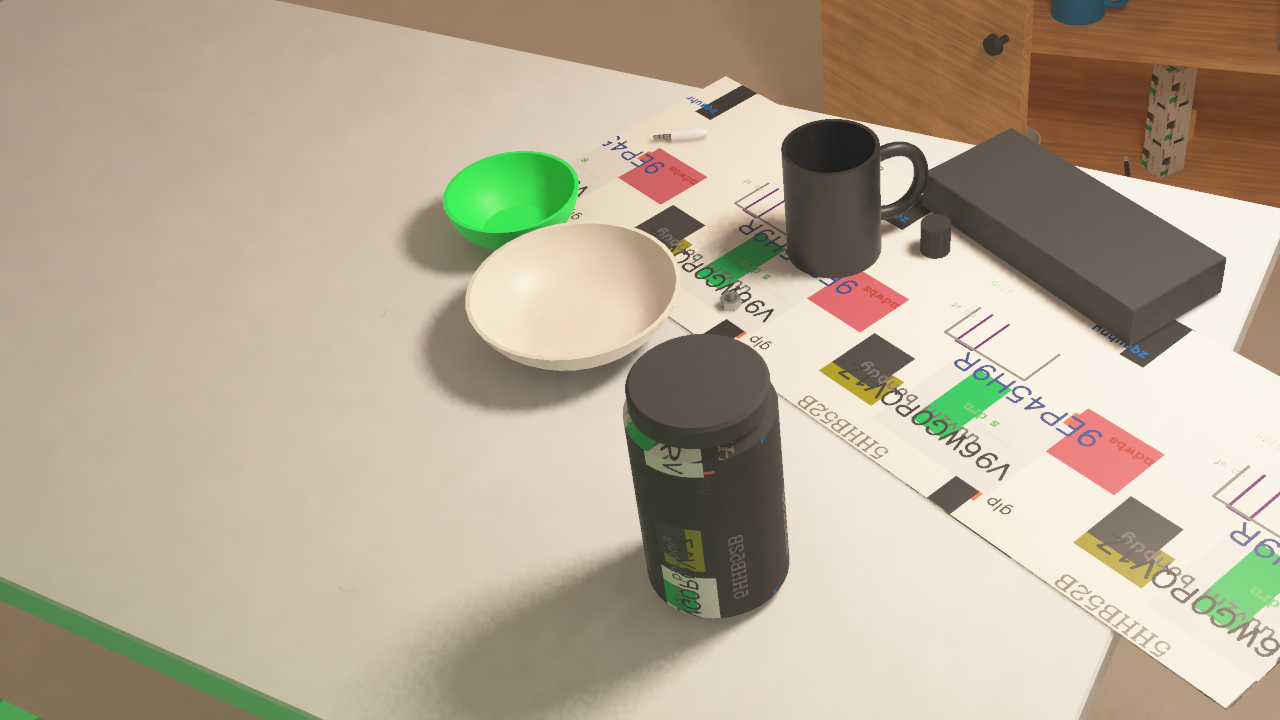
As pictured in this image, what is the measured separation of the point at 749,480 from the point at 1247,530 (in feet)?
0.97

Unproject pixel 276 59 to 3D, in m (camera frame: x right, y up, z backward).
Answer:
(-0.319, 0.263, -1.428)

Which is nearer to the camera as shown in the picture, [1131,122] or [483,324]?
[483,324]

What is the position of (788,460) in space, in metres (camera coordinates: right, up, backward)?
(0.091, -0.062, -0.999)

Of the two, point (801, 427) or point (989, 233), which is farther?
point (989, 233)

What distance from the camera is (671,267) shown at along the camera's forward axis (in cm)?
109.6

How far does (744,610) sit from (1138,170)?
1797mm

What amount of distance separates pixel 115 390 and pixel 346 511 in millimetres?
222

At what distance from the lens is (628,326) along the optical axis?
1.10m

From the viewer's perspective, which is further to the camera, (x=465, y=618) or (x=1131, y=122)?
(x=1131, y=122)

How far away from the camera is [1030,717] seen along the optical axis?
84.4 cm

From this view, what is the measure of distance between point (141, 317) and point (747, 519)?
0.54 metres

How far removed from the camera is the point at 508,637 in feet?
3.02

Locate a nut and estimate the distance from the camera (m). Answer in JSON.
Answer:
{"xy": [732, 298], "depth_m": 1.113}

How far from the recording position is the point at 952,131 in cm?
219.5

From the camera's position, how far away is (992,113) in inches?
82.96

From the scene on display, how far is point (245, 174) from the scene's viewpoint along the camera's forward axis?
1299 millimetres

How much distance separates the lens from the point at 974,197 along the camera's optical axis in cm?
112.2

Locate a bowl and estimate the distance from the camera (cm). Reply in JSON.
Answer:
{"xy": [510, 196], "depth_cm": 121.9}
